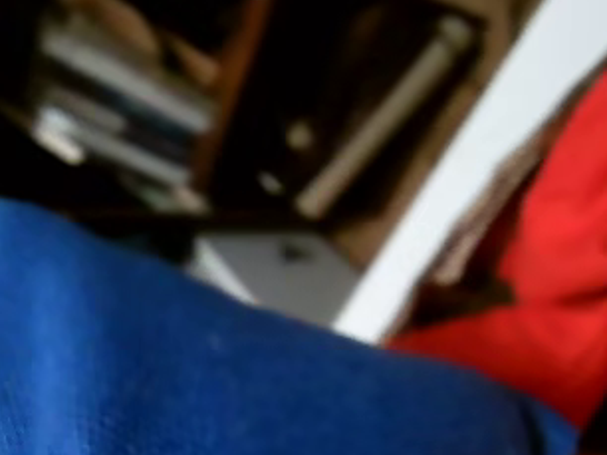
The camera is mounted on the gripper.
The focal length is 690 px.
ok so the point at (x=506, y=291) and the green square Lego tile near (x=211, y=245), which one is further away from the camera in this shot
Not in the image.
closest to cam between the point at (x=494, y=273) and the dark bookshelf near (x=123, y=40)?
The point at (x=494, y=273).
